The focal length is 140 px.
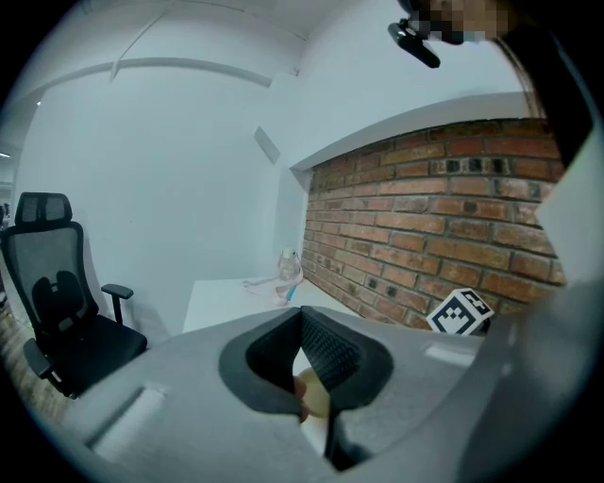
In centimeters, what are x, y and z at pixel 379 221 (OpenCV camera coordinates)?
(28.5, -6.2, 47.9)

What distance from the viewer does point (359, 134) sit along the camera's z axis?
404mm

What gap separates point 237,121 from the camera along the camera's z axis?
710 mm

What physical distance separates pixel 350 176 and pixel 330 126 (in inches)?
9.15

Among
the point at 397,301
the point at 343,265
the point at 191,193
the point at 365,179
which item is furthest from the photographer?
the point at 191,193

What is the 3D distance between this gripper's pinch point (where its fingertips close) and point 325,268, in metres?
0.626

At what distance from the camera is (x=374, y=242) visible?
1.630 ft

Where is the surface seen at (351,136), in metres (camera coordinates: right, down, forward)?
(0.175, -0.358, 0.422)

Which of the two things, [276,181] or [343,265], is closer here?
[343,265]

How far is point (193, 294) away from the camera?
0.491 meters

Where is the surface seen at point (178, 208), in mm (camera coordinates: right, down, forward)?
(-684, -169, 641)

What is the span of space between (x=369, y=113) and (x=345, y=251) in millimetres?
526

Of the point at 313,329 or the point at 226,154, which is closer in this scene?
the point at 313,329

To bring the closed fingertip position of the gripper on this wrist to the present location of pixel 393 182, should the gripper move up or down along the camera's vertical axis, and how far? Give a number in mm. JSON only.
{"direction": "up", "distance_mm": 250}

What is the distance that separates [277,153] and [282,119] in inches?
9.04

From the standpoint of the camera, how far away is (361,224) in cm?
54.9

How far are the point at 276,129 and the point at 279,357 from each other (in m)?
0.983

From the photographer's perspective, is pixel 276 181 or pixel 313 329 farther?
pixel 276 181

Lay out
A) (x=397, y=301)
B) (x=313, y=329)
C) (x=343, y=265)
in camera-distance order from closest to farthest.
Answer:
1. (x=313, y=329)
2. (x=397, y=301)
3. (x=343, y=265)

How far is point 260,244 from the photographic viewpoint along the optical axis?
89.7 centimetres

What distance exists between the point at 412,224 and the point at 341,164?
1.480ft

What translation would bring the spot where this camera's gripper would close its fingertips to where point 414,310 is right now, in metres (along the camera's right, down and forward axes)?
(0.340, 0.170, 0.232)

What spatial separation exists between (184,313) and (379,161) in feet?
4.407

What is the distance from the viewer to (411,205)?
379 mm

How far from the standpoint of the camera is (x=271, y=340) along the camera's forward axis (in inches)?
2.74

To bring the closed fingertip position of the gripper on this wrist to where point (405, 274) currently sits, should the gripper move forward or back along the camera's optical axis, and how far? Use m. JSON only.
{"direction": "forward", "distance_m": 0.277}

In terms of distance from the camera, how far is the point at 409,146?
1.212ft
